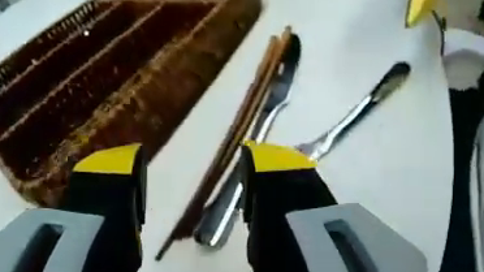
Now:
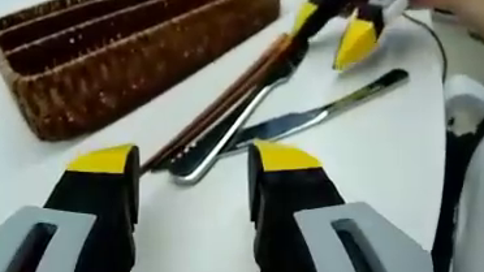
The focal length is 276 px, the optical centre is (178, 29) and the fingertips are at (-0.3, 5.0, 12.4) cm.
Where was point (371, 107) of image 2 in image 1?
[379, 117]
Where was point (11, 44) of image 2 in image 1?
out of view
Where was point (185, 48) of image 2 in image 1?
[174, 90]
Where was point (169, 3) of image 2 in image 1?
[145, 28]
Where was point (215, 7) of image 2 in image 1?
[195, 35]
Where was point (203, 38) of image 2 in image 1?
[190, 72]
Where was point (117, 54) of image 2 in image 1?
[109, 130]
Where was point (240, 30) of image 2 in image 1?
[226, 46]
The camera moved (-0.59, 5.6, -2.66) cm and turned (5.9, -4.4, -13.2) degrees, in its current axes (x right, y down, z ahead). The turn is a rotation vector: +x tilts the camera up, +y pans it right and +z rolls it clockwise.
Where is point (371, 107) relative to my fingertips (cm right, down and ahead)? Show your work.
Match in image 1: (379, 117)
Lens distortion: too large to triangulate
Depth by eye ~ 16.3 cm
Right of the camera ~ 14.4 cm
Down from the camera ~ 5.8 cm
Offset = (right, down, depth) - fingertips = (14.4, 5.8, 16.3) - (-0.3, 5.0, 12.4) = (14.7, 0.8, 3.9) cm
Would closing now pinch that exact spot? no
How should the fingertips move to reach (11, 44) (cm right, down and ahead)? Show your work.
Match in image 1: out of view, so can't triangulate
Depth by eye ~ 27.7 cm
Right of the camera ~ -19.5 cm
Down from the camera ~ 1.8 cm
Offset = (right, down, depth) - fingertips = (-19.5, 1.8, 27.7) - (-0.3, 5.0, 12.4) = (-19.2, -3.2, 15.3) cm
Would closing now pinch that exact spot? no
